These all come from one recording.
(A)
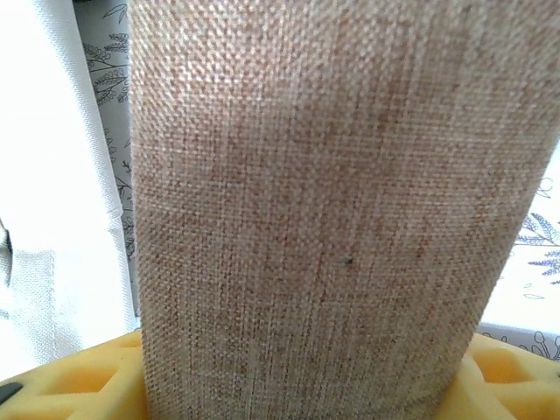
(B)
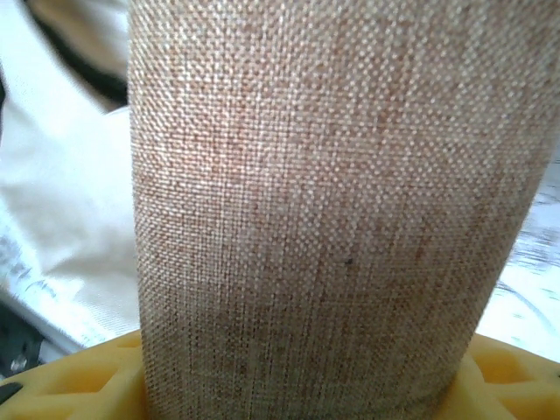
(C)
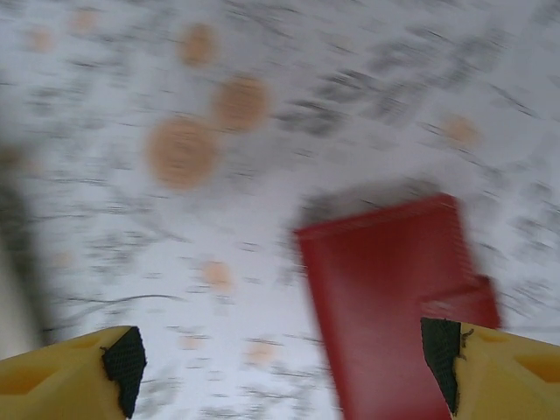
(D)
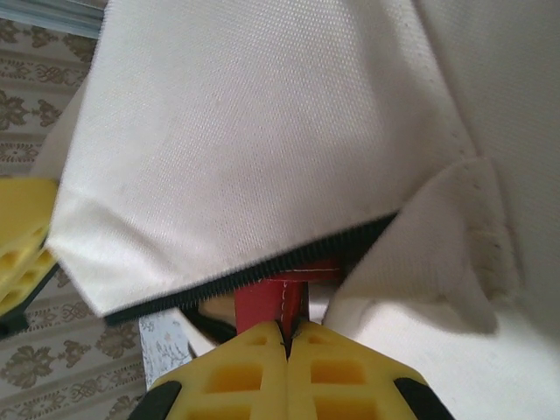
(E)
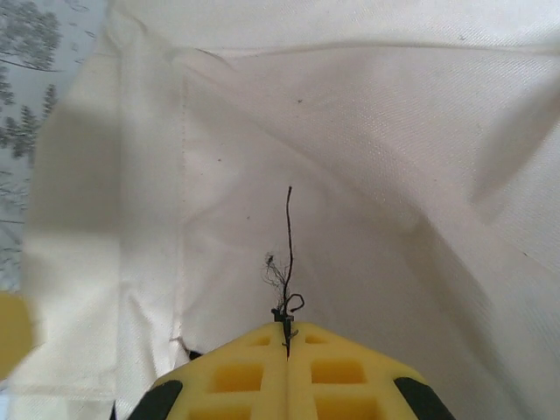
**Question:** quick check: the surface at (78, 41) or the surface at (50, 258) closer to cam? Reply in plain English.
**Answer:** I'd say the surface at (50, 258).

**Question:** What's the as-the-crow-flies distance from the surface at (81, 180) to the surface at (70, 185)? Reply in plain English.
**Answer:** Roughly 0.7 centimeters.

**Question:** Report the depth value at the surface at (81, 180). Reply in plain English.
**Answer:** Roughly 20.6 centimeters.

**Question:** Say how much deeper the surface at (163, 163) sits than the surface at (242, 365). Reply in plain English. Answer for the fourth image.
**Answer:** The surface at (163, 163) sits 3.6 centimeters further back.

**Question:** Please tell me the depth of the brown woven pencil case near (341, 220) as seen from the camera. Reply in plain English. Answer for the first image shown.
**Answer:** About 5.5 centimeters.

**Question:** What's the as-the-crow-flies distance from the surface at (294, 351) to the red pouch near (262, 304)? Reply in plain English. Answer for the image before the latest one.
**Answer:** I'd say 3.0 centimeters.

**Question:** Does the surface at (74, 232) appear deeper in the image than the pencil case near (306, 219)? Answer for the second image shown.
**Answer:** Yes.

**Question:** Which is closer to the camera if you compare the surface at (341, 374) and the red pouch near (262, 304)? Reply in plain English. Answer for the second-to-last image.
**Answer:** It's the surface at (341, 374).

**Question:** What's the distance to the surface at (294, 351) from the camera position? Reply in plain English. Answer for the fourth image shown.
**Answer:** It's 7.3 centimeters away.

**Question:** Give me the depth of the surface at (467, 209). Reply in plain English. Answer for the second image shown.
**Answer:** About 5.3 centimeters.

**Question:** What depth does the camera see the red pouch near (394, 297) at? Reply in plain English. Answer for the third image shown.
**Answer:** I'd say 15.0 centimeters.

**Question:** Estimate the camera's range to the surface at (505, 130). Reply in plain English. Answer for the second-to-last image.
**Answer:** Estimated at 8.5 centimeters.

